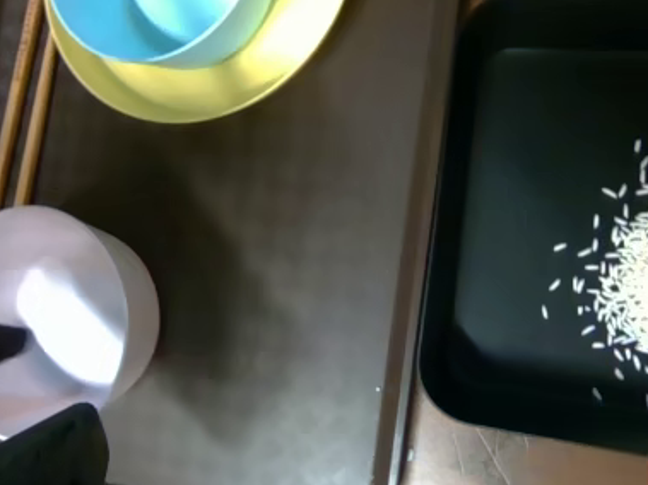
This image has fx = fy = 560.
How far ahead along the tool axis is the bowl located at (161, 2) from the TCP in centimeters? No need to be exact. Tell me briefly.
27 cm.
Find how much the bowl located at (161, 2) is above or below the end effector axis, per the wrist camera. Answer in centimeters. No need to be exact. Tell me briefly.
Moving 7 cm up aligns it.
How do I reposition the tool tip sideways and up or down so it's aimed at the black tray located at (580, 69) in centimeters? No need to be exact. Tell me briefly.
Go 10 cm right and 4 cm up.
How much approach distance remains between the fingertips and the brown tray located at (264, 204) in centimeters? No need to be exact. Tell me briefly.
Around 21 cm forward.
lateral/vertical alignment correction for the round yellow plate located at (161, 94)
Answer in centimeters. No need to be exact. Tell me briefly.
That's 12 cm left and 2 cm up.
In which direction and by how much should the end effector translate sideways to align with the brown tray located at (264, 204) in centimeters? No need to be exact. Tell me briefly.
That's 6 cm left.
What's the approach distance from the fingertips to the black tray located at (580, 69) in centimeters? No need to be exact. Tell me briefly.
21 cm along the approach axis.
how much do we shift the wrist sideways to center the fingers on the bowl located at (161, 2)
Answer in centimeters. No need to be exact. Tell me briefly.
My estimate is 12 cm left.
